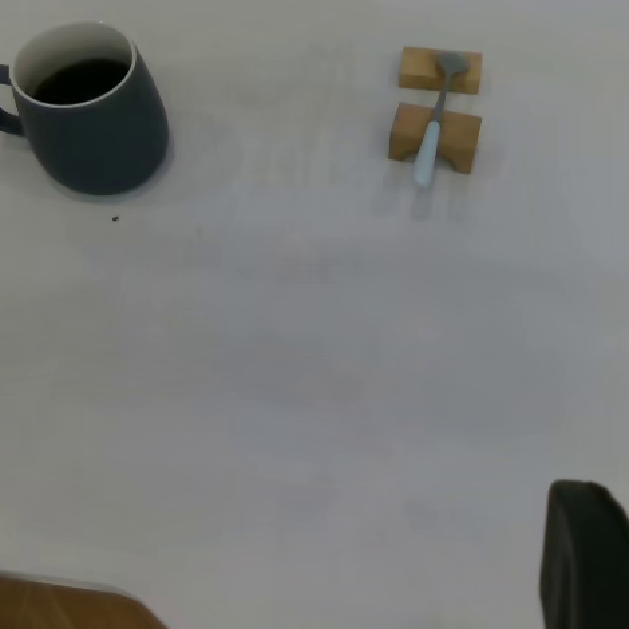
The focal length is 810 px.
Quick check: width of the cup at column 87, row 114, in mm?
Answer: About 93 mm
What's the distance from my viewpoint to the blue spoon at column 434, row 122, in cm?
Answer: About 55.8 cm
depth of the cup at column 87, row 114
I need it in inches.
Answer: About 19.8 in
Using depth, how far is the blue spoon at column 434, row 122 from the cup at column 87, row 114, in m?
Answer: About 0.227 m
